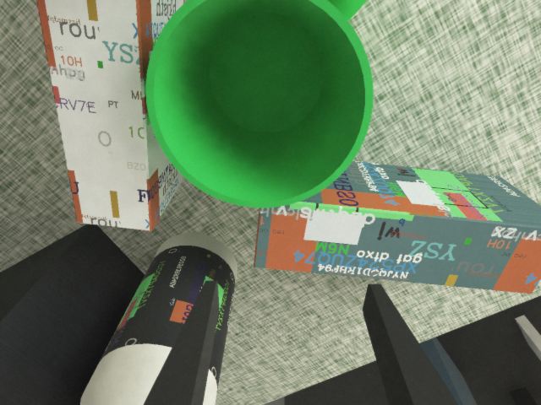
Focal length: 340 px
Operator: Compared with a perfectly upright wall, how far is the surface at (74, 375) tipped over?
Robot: About 0 degrees
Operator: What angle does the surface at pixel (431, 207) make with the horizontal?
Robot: About 90 degrees
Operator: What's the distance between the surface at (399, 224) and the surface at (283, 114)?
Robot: About 8.5 centimetres
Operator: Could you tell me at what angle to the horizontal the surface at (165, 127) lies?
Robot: About 88 degrees
